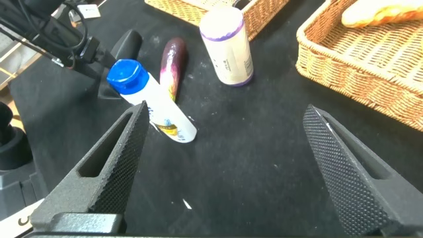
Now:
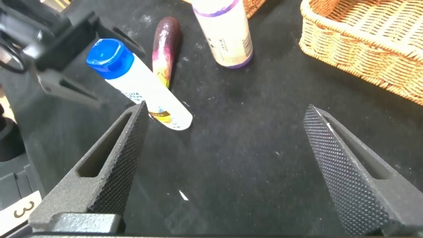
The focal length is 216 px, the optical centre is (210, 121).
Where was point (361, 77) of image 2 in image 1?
[351, 97]
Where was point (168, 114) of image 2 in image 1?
[175, 127]
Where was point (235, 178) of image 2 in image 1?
[236, 188]
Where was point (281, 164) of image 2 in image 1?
[279, 175]
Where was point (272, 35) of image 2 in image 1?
[271, 57]
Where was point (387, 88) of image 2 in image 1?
[375, 108]
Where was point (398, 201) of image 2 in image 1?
on the gripper
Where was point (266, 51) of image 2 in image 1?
[266, 71]
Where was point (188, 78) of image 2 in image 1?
[192, 94]
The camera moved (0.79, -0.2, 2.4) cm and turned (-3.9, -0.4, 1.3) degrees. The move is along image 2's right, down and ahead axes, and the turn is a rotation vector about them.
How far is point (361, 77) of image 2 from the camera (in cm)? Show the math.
Same point in image 1: (351, 97)
Lens distortion: small
Without the rotation = (351, 97) rotated by (3.9, 0.4, -1.3) degrees = (354, 79)
Disparity in x = 354 - 361 = -7 px, too small to triangulate
Depth by eye ~ 27.2 cm
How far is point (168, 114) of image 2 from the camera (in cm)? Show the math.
Same point in image 1: (175, 127)
Lens distortion: small
Without the rotation = (175, 127) rotated by (3.9, 0.4, -1.3) degrees = (177, 113)
Disparity in x = 177 - 168 = 9 px, too small to triangulate
Depth by eye ~ 29.0 cm
